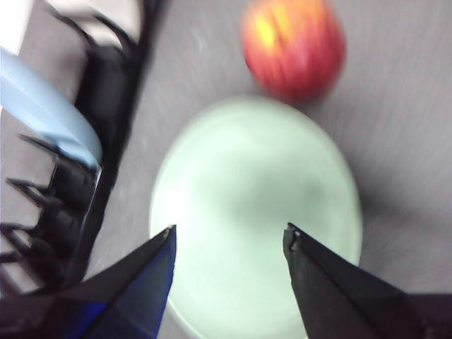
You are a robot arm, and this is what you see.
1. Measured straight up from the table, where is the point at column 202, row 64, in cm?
0.0
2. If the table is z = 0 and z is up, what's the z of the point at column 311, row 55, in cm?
5.4
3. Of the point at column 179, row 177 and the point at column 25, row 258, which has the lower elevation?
point at column 179, row 177
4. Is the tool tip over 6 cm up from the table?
yes
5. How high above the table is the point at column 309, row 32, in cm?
6.2
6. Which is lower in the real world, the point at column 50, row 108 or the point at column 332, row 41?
point at column 332, row 41
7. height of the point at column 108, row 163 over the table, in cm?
1.6
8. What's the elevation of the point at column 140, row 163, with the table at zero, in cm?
0.0
